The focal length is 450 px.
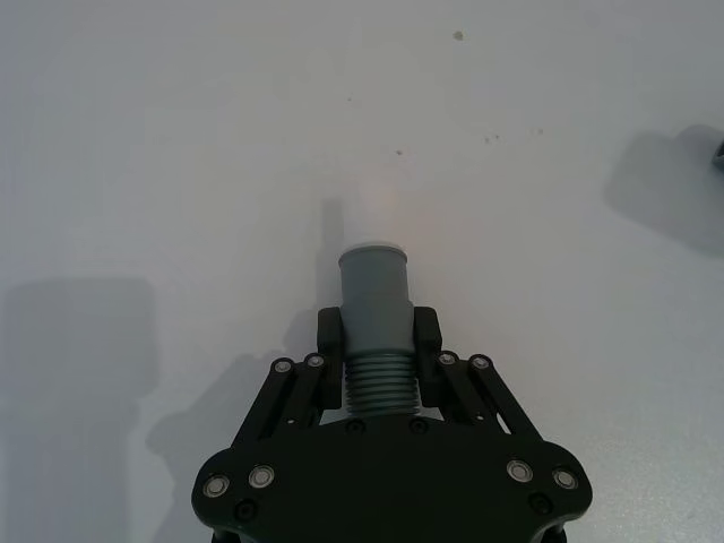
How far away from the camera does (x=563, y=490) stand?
95mm

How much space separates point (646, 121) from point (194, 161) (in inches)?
9.13

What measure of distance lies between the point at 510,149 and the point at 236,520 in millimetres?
198

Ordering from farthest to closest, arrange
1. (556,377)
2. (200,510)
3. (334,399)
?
(556,377) > (334,399) > (200,510)

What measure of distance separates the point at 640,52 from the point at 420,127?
148 mm

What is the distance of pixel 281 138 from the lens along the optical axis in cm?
20.7

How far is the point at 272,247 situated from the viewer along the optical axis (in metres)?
0.189

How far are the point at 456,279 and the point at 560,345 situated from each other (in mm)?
51

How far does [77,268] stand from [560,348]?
0.653ft

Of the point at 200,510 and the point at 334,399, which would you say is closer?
the point at 200,510

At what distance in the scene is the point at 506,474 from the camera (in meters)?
0.098

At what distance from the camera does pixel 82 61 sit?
210 millimetres

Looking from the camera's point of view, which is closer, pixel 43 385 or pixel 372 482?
pixel 372 482

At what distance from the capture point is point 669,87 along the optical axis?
24.6 centimetres

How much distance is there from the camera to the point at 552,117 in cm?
23.0

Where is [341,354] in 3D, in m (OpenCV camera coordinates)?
(-0.007, 0.028, 0.153)

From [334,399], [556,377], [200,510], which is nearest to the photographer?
[200,510]

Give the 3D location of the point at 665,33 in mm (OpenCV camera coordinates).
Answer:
(181, -143, 262)

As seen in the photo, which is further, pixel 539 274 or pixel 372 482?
pixel 539 274

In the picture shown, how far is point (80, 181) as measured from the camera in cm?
18.9

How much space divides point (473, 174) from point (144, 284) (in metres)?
0.153

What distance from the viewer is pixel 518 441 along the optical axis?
103 millimetres

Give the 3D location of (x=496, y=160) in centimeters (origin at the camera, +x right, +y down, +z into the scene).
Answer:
(6.6, -5.5, 21.6)
